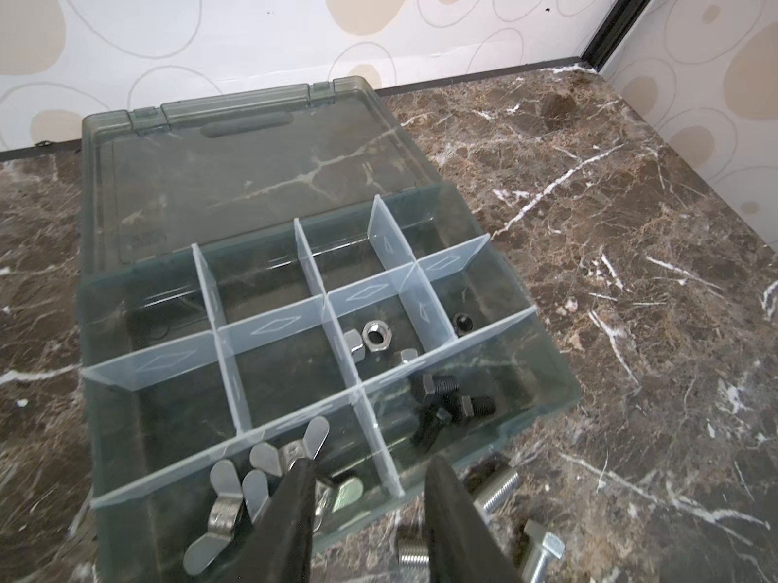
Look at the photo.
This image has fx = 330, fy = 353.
Which of the box lid or the silver nut near (378, 334) would a wiper moving downward from the image's top border reach sooner?
=> the box lid
Someone facing the camera is told to glance toward the grey translucent plastic organiser box near (216, 336). With 12 o'clock straight ahead, should they glance nearer 9 o'clock or 3 o'clock?
=> 3 o'clock
Which direction should a lid resting on the silver nut near (378, 334) be shifted in the image to cover the box lid instead, left or right?
=> left
In the camera view, does sliding the box lid away from the silver nut near (378, 334) mean moving it right or left?
=> left
Swinging the camera right or left would put the grey translucent plastic organiser box near (216, 336) closer to the centre of view. Which is it?
=> left
If the picture were mirrored top-to-bottom, would the box lid then sit nearer the bottom edge than the silver nut near (378, 334)?
=> yes
